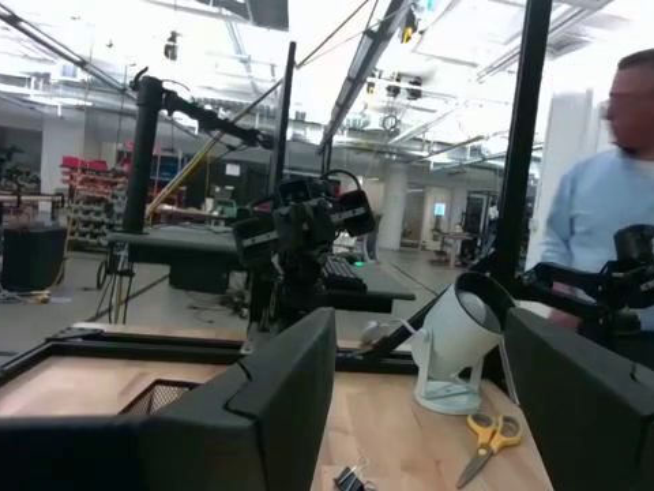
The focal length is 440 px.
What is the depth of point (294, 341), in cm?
8.3
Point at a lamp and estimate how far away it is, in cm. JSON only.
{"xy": [458, 334], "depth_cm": 62.7}
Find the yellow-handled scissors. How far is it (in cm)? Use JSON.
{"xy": [497, 431], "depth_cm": 60.1}
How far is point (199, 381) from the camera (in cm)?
64.3
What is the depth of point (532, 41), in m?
0.759
